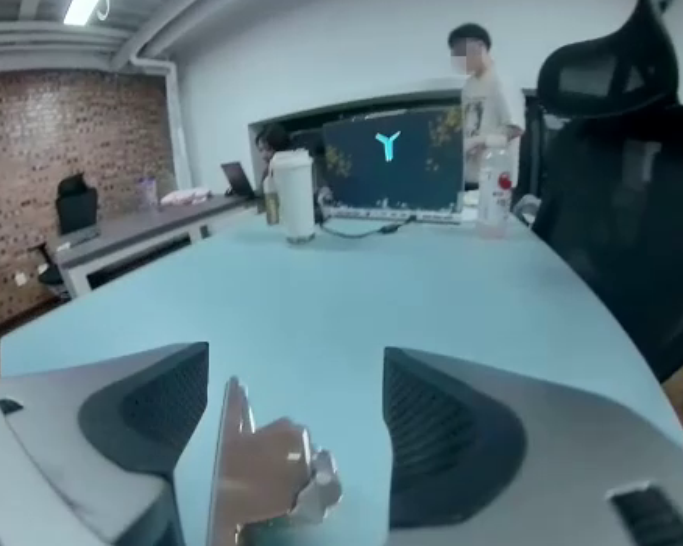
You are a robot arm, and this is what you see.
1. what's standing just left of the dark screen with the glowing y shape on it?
a tall white cup with a lid is standing just left of the screen.
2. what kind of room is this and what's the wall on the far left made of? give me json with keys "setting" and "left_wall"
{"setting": "office", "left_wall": "brick"}
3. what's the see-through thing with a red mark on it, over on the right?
a plastic bottle
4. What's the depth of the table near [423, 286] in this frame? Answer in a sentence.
The table near [423, 286] lies at roughly 33.4 cm from the camera.
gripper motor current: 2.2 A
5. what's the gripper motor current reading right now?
the gripper motor current is 2.2 A.
